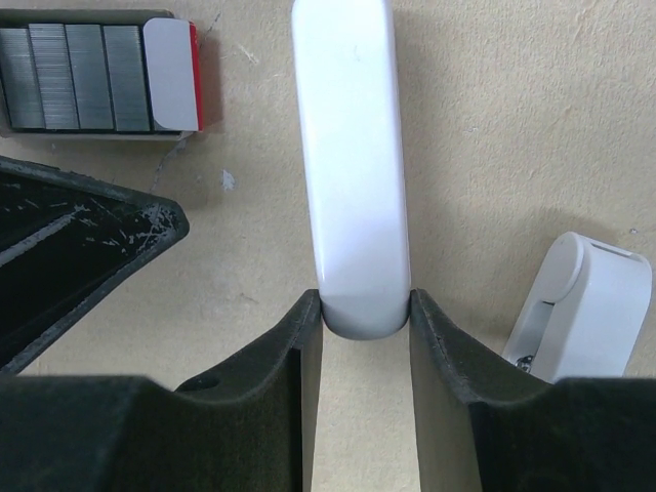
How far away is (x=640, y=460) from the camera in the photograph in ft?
0.093

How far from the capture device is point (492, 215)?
0.528ft

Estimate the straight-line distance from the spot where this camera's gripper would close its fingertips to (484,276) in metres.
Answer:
0.051

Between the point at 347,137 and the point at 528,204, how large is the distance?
0.078 metres

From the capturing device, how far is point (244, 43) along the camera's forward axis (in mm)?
160

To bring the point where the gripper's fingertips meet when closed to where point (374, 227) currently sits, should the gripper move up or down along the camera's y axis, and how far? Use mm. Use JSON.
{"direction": "up", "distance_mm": 23}

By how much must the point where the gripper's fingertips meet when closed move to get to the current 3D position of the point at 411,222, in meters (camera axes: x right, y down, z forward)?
(0.019, -0.026, 0.017)

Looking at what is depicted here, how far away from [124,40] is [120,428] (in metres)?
0.159

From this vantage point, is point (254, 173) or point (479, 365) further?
point (254, 173)

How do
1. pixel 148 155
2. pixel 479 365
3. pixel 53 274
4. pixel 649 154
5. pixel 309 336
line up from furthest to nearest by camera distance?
pixel 148 155 → pixel 649 154 → pixel 53 274 → pixel 309 336 → pixel 479 365

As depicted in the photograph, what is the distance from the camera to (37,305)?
0.120m

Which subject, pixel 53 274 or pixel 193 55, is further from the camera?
pixel 193 55

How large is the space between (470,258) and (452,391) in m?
0.110

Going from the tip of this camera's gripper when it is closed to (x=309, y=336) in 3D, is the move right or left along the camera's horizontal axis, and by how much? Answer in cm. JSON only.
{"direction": "left", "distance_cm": 1.7}

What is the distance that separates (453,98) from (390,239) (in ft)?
0.205

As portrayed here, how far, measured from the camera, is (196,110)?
0.510 feet

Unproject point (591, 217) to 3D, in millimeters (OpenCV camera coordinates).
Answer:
(98, -11, 156)

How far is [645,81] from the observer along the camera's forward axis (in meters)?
0.142

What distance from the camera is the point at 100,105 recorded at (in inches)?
6.49

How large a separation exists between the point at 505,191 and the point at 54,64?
16.5cm

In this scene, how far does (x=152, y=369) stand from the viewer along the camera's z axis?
19.8 centimetres

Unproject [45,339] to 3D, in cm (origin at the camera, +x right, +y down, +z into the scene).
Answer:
(-7.1, 2.4, 11.9)

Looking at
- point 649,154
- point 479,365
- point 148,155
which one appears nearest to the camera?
point 479,365

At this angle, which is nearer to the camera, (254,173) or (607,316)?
(607,316)

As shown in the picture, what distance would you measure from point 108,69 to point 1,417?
15.6 centimetres

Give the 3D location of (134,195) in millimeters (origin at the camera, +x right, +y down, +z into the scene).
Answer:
(-58, -15, 140)

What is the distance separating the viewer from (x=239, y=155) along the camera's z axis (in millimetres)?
170
